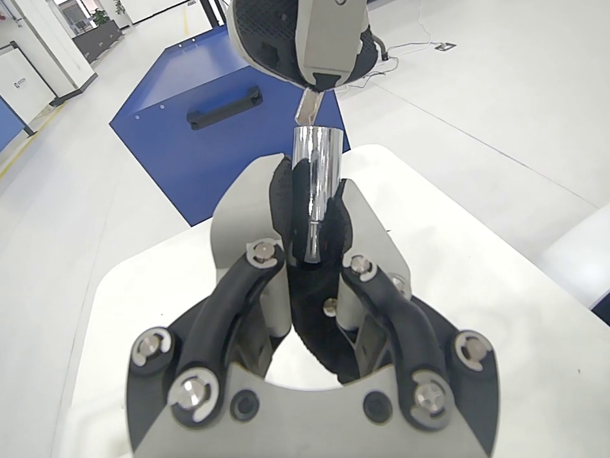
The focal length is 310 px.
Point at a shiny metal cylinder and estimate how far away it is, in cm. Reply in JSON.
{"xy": [319, 146], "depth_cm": 11.7}
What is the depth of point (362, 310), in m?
0.08
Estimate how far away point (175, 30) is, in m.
5.66
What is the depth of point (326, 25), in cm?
10.2
